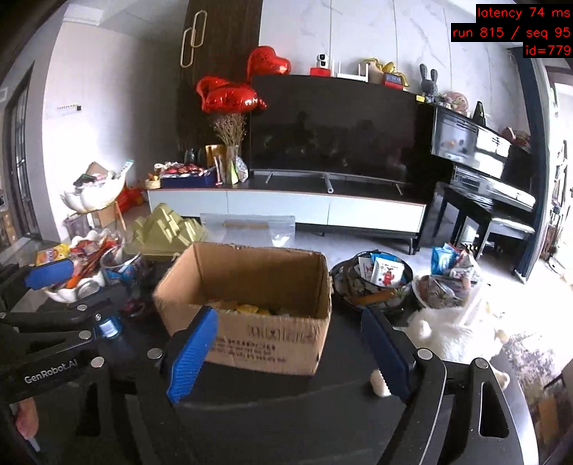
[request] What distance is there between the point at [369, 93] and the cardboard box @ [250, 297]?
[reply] The distance of the point at [369, 93] from the cardboard box @ [250, 297] is about 1.509 meters.
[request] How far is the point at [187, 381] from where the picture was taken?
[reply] Relative to the camera, the point at [187, 381] sits at a depth of 0.074 meters.
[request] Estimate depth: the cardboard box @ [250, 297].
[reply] By my estimate, the cardboard box @ [250, 297] is 0.423 meters from the camera.
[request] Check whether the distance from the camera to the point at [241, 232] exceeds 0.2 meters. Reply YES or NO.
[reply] YES
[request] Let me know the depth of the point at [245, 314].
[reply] The image puts the point at [245, 314] at a depth of 0.239 meters.
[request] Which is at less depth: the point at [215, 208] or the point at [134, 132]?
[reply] Checking the point at [215, 208] against the point at [134, 132], the one with less depth is the point at [215, 208].
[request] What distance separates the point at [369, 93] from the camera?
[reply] The point at [369, 93] lies at roughly 1.238 meters from the camera.
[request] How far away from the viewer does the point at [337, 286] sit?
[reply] The estimated depth of the point at [337, 286] from the camera is 0.508 meters.
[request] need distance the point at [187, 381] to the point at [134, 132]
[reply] From the point at [187, 381] to the point at [134, 132] it is 3.178 meters.
